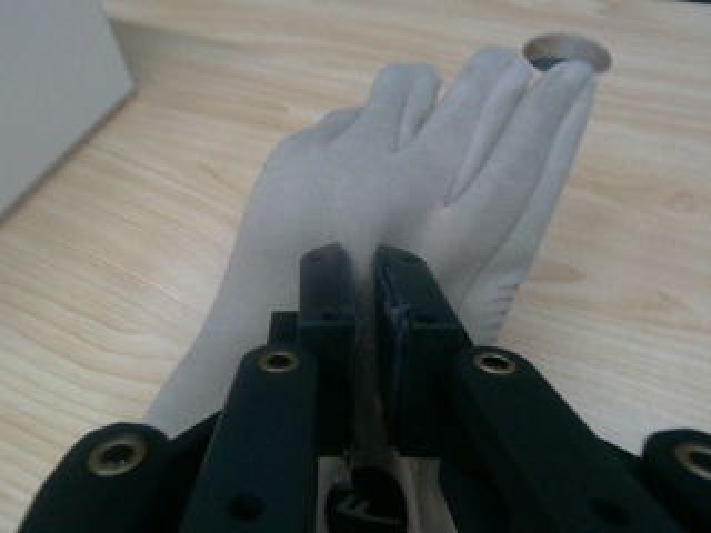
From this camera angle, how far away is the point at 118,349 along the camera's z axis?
18.7cm

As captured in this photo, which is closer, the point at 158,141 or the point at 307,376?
the point at 307,376

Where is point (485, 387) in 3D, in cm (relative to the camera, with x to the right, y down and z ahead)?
(1.7, 1.6, 6.8)

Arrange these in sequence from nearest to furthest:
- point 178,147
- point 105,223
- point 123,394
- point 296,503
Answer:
point 296,503, point 123,394, point 105,223, point 178,147

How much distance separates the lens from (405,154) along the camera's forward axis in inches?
5.00

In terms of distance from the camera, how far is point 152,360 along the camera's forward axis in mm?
185

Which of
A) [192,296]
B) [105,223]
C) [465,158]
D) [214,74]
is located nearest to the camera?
[465,158]

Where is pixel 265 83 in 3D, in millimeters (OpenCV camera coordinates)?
(-56, -113, 292)

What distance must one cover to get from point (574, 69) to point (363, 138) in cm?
5.8

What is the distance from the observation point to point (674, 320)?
0.199 meters

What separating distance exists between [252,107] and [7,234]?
146 millimetres

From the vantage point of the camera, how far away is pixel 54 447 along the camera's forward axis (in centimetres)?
16.4

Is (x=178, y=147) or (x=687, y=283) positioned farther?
(x=178, y=147)

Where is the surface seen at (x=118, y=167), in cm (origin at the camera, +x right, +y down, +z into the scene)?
(-12.7, -5.3, 24.8)

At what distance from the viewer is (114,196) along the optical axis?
0.775 feet

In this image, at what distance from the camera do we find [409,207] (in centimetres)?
11.7

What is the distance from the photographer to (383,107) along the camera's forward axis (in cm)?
14.3

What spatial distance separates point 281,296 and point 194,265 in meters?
0.121

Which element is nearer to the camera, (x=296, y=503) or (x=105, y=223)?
(x=296, y=503)

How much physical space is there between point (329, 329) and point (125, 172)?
0.216 meters

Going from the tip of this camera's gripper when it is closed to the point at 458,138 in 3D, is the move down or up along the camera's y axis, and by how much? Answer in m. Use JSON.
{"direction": "up", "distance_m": 0.040}

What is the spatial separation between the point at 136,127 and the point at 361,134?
0.189 m

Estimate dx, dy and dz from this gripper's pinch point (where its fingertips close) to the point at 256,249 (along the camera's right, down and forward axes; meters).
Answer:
(-0.022, -0.010, 0.000)

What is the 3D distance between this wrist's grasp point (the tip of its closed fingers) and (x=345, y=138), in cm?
4.8

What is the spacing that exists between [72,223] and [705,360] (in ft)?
0.905

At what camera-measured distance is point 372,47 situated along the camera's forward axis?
12.37 inches

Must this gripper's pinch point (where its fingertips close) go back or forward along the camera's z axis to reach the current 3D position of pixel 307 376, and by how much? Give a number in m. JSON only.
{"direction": "back", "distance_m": 0.045}
